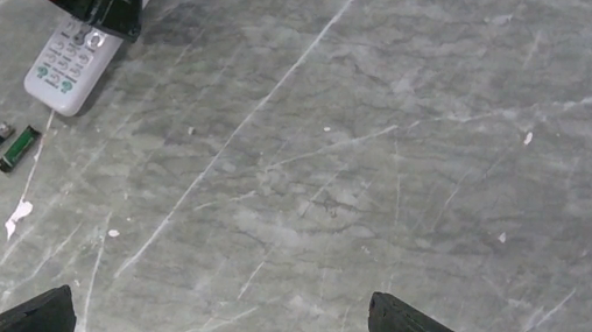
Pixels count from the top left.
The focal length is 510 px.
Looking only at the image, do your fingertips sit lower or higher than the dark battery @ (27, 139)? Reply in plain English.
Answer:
The fingertips are lower in the image.
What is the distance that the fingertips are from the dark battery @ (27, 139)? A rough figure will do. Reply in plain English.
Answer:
Right now, the dark battery @ (27, 139) is 31 cm from the gripper tips.
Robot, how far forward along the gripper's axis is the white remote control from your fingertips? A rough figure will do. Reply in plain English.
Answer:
Depth-wise, along the approach, the white remote control lies in front of the fingers by 27 cm.
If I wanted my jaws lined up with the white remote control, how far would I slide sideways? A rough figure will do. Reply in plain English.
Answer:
The side offset from the fingertips to the white remote control works out to 11 cm to the left.
